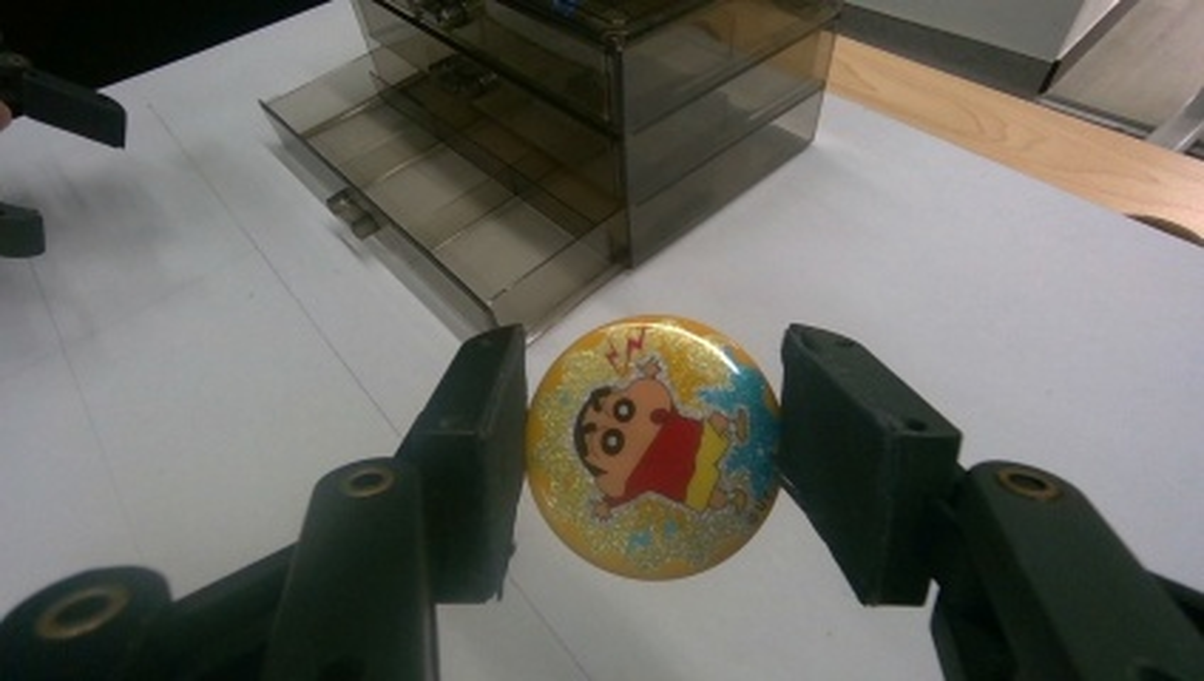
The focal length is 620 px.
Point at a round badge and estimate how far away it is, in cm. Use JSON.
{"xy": [654, 407], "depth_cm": 8.6}
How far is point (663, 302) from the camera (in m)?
0.264
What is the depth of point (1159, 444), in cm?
20.7
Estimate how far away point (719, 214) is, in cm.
29.5
